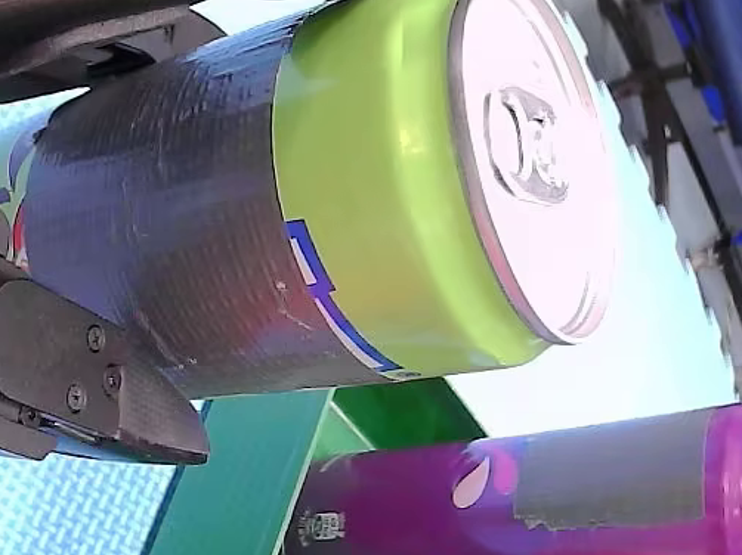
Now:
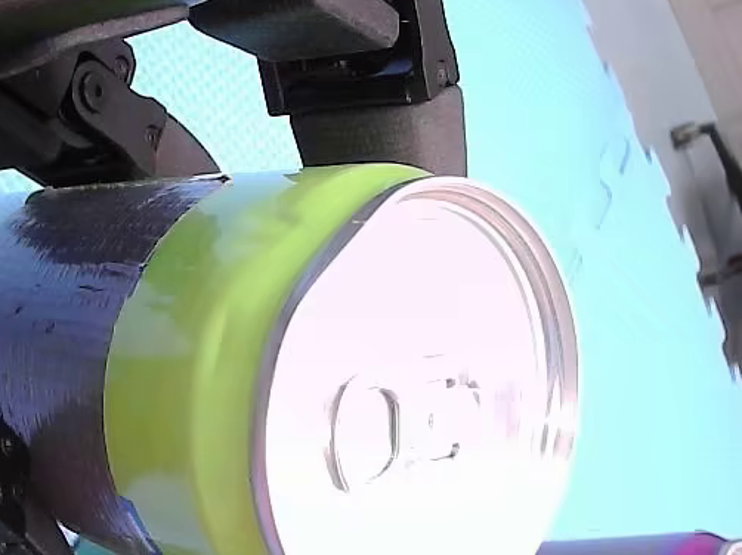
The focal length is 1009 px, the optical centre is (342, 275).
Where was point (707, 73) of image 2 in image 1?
out of view
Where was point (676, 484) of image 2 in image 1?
[629, 325]
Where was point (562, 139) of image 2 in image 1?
hidden
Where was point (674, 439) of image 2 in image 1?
[622, 282]
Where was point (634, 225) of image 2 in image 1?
hidden
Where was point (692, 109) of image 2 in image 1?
out of view
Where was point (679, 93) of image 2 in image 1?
out of view
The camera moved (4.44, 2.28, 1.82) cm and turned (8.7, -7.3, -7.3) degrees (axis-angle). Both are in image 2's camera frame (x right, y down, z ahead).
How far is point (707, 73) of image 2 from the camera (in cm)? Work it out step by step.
Same point in image 1: out of view, so can't triangulate
Estimated depth ≈ 228.9 cm
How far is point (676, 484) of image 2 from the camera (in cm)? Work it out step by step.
Same point in image 1: (629, 325)
Lens distortion: too large to triangulate
Estimated depth ≈ 51.0 cm
